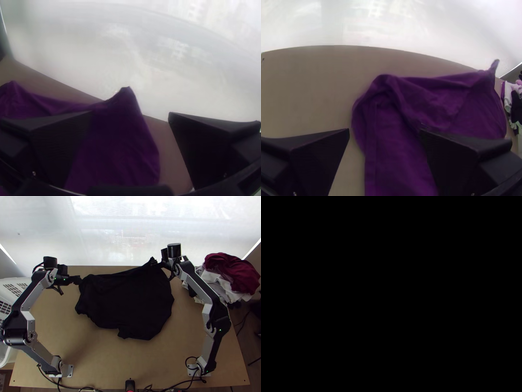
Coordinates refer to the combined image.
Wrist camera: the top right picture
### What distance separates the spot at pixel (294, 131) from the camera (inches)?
Approx. 6.6 inches.

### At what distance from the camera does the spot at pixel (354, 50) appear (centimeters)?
Approx. 26.9 centimeters.

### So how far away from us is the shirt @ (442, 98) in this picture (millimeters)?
Approx. 284 millimeters.

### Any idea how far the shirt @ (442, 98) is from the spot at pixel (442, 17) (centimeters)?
Approx. 35.4 centimeters.

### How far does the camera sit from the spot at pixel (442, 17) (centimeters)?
Approx. 39.9 centimeters.

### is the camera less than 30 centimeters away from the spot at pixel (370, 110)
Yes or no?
Yes.

